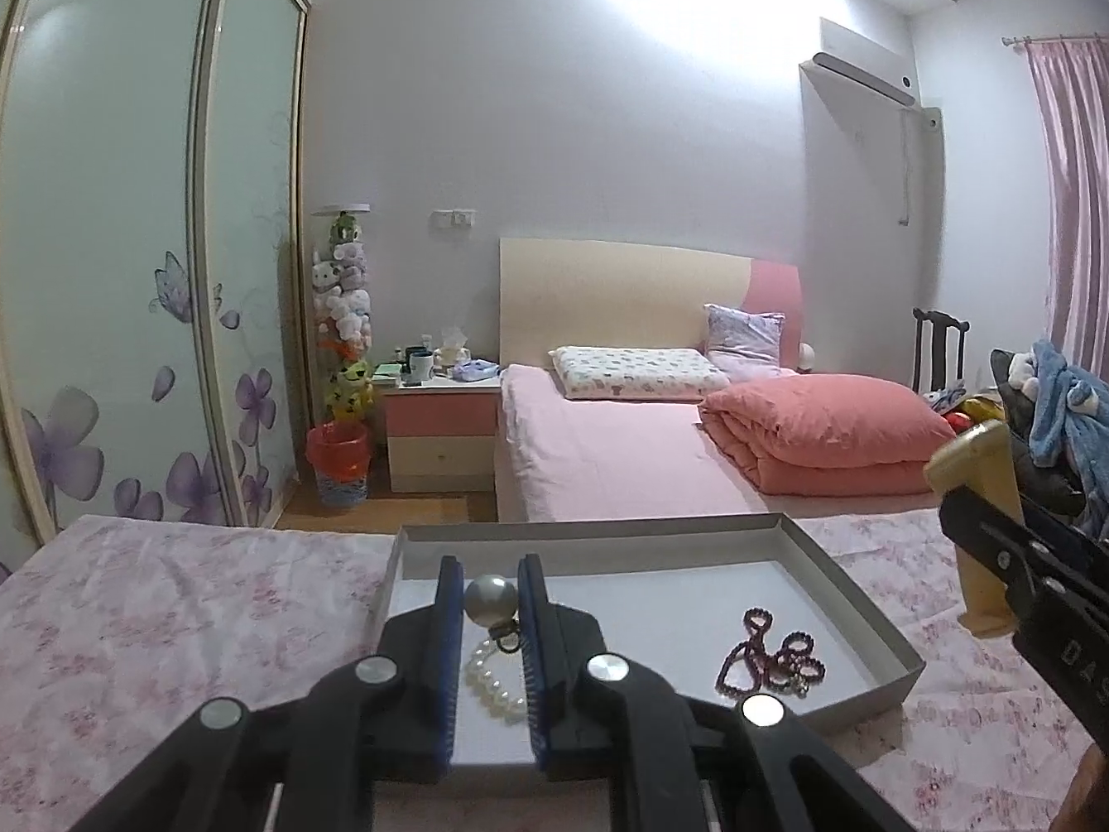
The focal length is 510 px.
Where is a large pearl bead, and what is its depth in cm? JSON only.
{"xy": [490, 597], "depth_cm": 11.7}
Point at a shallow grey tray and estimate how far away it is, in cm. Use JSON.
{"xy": [669, 589], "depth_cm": 35.1}
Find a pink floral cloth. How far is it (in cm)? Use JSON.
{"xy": [127, 623], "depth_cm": 28.7}
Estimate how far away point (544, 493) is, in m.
1.18
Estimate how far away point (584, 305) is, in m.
2.10
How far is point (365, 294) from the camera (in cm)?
196.7
